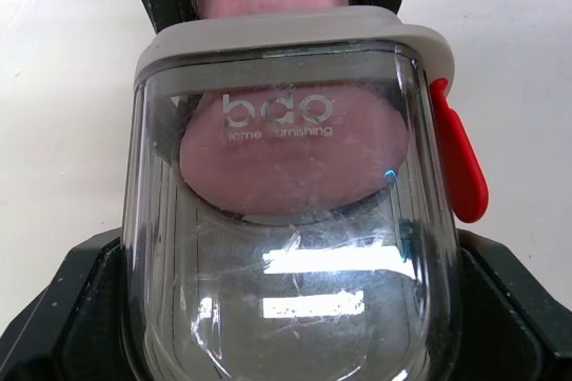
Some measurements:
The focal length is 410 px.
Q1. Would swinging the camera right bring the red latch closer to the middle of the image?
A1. Yes

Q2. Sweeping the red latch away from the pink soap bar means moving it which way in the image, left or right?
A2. Right

